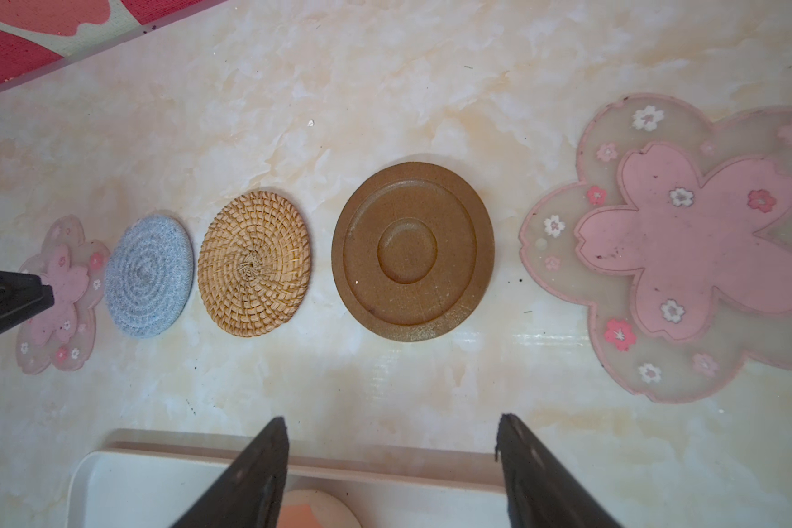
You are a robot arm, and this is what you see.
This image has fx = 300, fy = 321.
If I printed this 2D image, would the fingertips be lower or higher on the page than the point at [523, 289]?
lower
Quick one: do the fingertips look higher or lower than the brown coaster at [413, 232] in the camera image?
lower
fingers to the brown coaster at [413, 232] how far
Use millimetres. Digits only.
127
